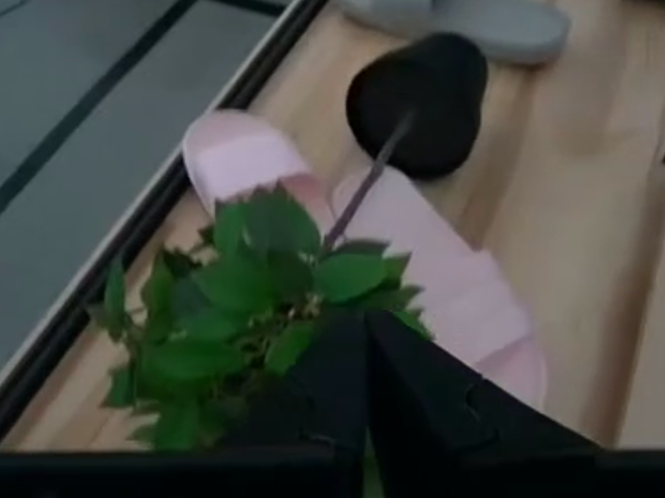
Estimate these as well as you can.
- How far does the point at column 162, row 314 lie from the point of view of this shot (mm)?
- 323 millimetres
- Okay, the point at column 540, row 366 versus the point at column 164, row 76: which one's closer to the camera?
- the point at column 540, row 366
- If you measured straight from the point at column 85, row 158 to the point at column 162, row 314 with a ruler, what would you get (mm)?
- 1573 millimetres
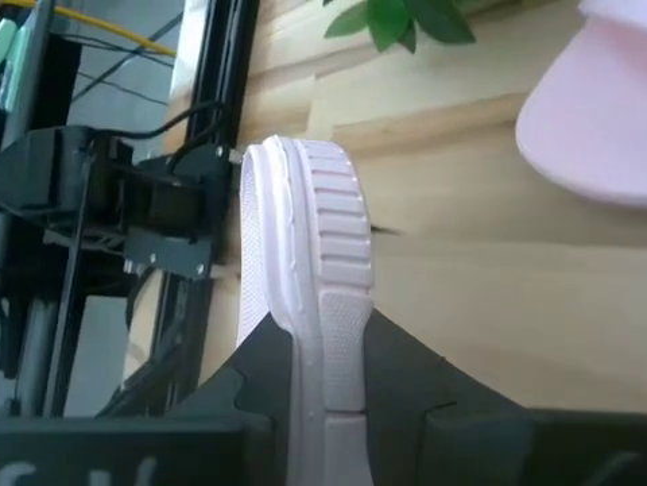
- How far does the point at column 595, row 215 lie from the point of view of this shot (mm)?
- 199 millimetres
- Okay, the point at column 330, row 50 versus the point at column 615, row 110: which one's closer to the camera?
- the point at column 615, row 110
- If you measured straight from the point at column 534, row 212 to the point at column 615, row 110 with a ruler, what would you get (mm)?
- 57 millimetres
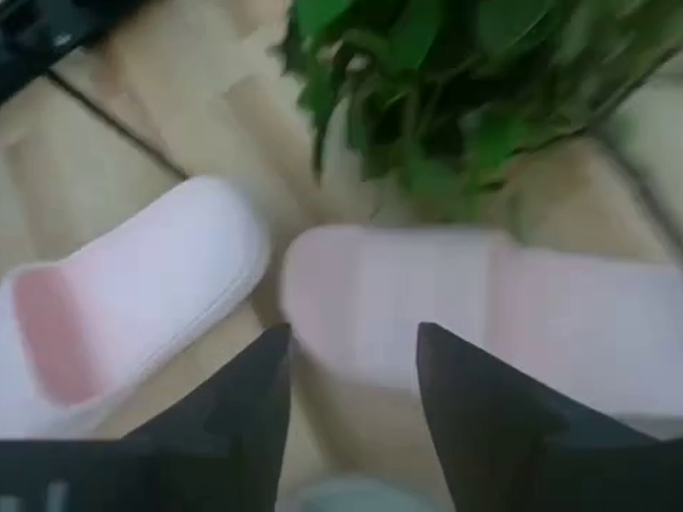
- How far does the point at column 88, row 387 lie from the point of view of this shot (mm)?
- 244 millimetres
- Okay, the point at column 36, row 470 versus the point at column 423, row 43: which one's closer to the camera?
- the point at column 36, row 470
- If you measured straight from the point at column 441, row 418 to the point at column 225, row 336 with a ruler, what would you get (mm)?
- 207 millimetres
